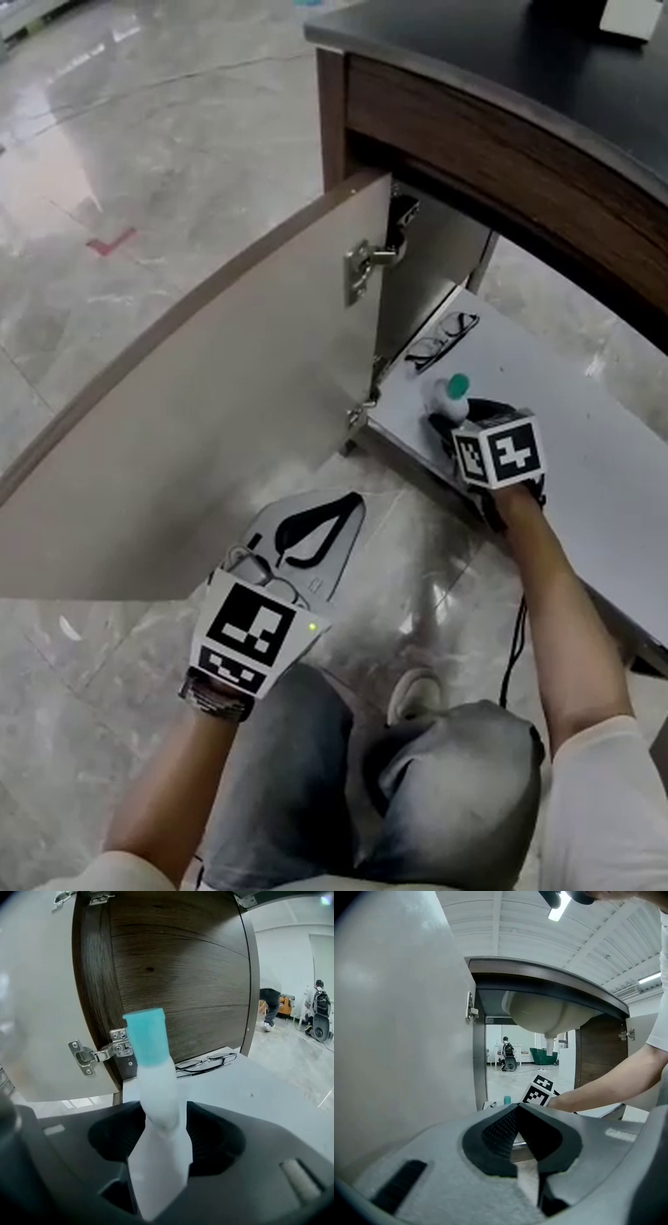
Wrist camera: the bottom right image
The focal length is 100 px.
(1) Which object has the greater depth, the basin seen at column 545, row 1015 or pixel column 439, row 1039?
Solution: the basin seen at column 545, row 1015
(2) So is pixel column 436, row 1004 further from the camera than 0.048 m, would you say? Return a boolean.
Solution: true
